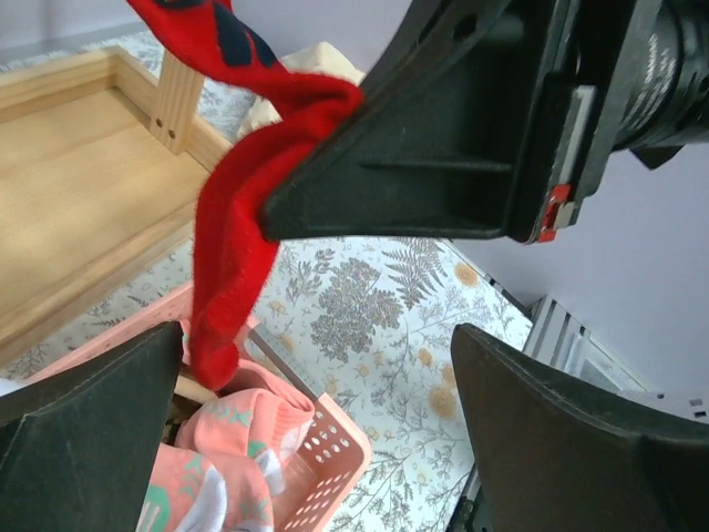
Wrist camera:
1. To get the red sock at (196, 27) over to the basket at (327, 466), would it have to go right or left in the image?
Right.
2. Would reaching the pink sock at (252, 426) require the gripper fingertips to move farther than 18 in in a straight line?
Nope.
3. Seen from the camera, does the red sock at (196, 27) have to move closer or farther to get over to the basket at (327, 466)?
Farther.
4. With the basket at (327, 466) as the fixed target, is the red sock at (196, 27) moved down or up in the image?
Down.
